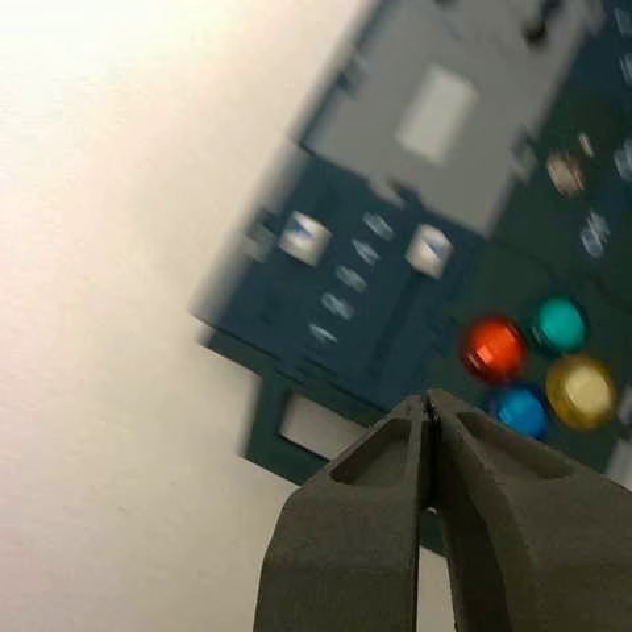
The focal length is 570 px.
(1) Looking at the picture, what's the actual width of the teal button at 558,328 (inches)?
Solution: 1.0 inches
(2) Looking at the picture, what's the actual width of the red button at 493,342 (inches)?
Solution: 1.2 inches
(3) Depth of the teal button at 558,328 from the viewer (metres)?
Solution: 0.271 metres
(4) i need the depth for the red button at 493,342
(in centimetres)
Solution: 26.7 centimetres
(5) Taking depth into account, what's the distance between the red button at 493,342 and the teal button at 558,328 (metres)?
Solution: 0.033 metres
